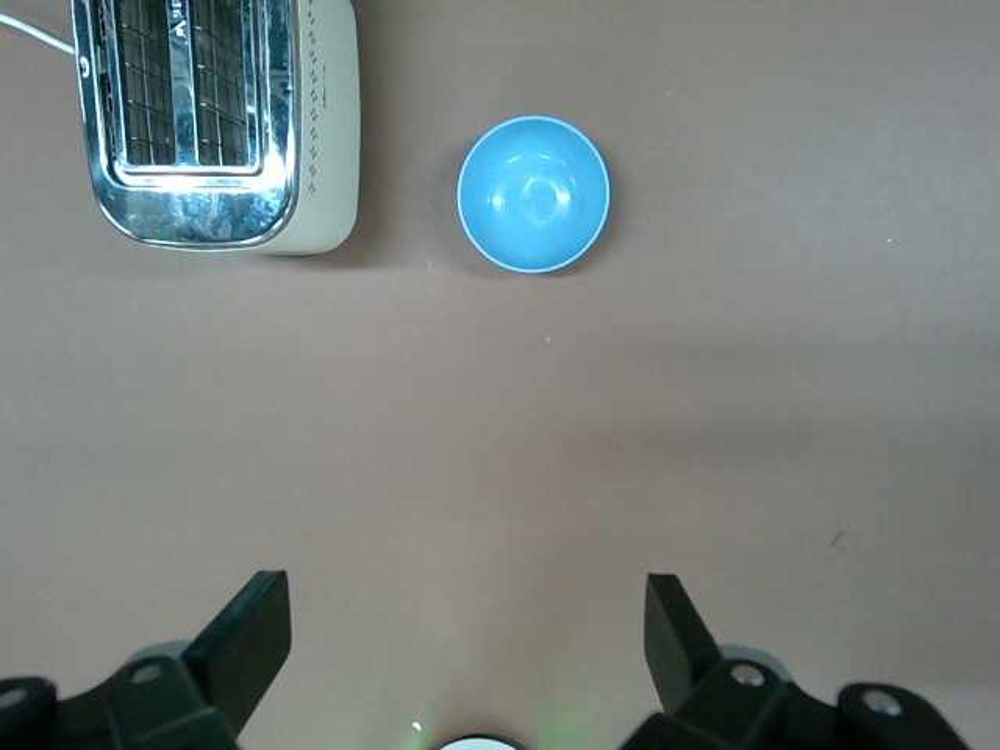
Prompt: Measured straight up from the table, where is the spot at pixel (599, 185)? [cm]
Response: 4.2

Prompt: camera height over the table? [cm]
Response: 60.8

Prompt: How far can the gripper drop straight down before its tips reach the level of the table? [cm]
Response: 45.7

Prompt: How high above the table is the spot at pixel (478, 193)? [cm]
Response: 3.0

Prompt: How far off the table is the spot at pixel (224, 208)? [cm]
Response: 17.0

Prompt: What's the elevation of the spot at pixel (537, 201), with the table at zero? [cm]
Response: 1.7

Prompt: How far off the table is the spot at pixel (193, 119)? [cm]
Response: 16.7

